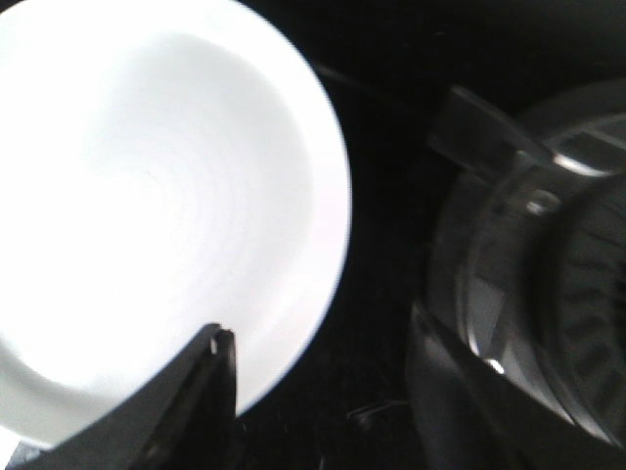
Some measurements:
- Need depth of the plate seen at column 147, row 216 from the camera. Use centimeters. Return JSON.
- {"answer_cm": 20.7}
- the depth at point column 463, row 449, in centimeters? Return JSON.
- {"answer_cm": 8.1}
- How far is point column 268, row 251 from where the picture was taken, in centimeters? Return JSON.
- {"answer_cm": 19.6}
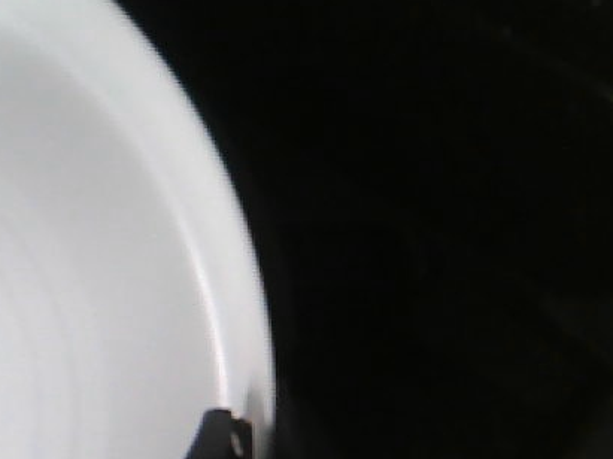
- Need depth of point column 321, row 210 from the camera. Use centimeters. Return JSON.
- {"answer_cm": 13.9}
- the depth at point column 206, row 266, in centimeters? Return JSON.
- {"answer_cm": 11.4}
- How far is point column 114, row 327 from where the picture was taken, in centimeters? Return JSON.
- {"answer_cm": 12.0}
